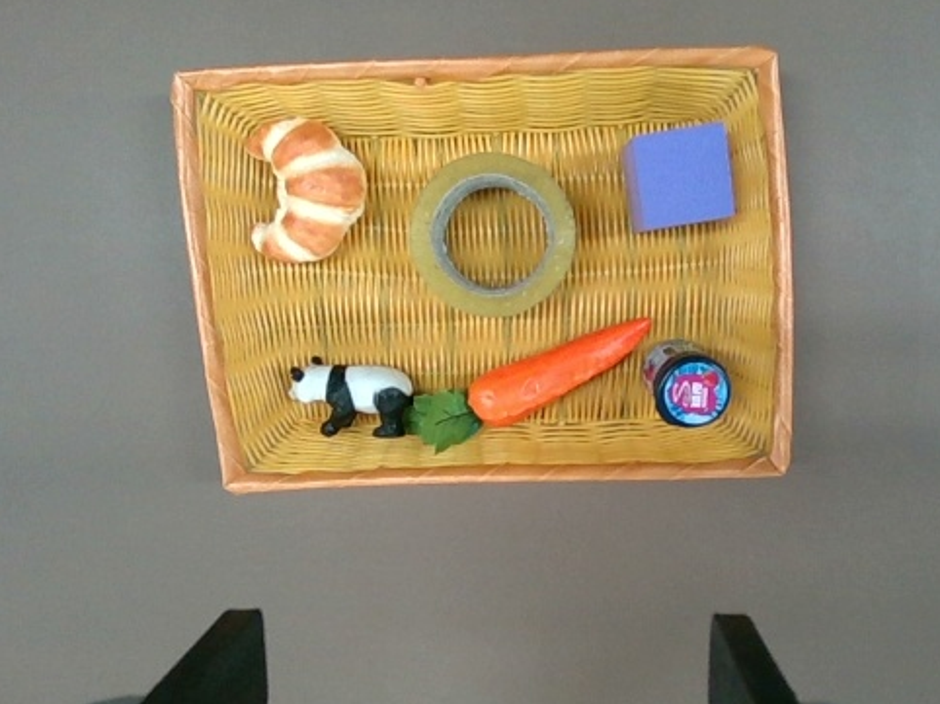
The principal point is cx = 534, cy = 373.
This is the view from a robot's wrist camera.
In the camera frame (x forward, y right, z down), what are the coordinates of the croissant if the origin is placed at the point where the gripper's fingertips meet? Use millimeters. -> (343, -132, -189)
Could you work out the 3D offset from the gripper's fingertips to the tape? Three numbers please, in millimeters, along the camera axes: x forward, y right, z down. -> (339, -24, -197)
